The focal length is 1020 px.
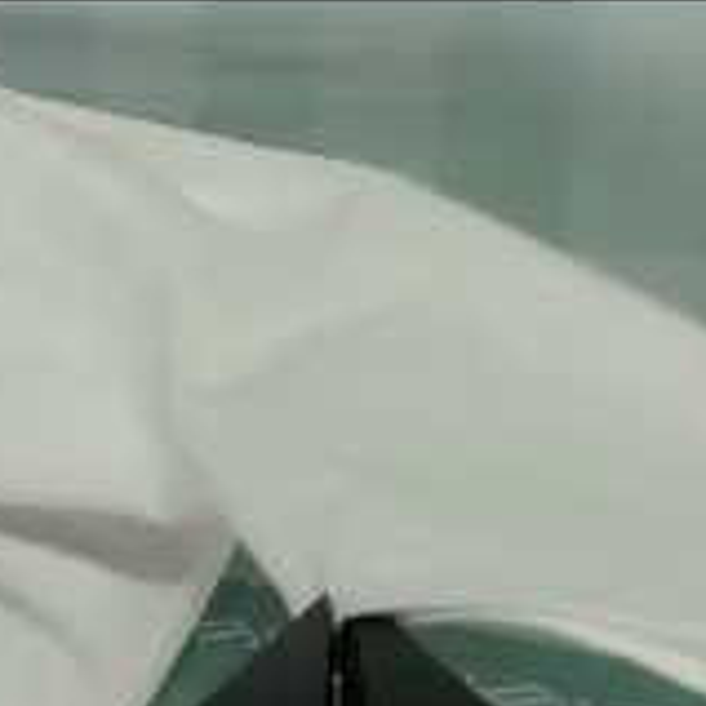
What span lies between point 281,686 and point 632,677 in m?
0.19

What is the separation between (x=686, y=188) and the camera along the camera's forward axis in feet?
0.93

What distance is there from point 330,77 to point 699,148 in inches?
4.31

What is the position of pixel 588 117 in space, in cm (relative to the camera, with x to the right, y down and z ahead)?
(6.6, -6.5, 29.1)

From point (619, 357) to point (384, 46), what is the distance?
0.12 meters

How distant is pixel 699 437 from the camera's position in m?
0.28

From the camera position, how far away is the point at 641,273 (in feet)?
0.95

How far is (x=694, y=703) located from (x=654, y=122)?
6.59 inches

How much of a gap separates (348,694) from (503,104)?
186 mm

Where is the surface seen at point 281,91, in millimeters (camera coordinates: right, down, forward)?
(-22, -81, 322)

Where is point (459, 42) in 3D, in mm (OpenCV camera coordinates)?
(31, -89, 301)

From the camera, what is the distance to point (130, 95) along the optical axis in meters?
0.34

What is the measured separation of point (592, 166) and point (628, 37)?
1.36 inches

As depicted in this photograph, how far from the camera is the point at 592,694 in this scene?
306mm

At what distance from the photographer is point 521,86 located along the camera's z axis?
0.30m

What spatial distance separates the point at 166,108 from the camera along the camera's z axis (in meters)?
0.34

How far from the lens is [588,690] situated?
30.6cm

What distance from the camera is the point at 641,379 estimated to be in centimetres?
28.7
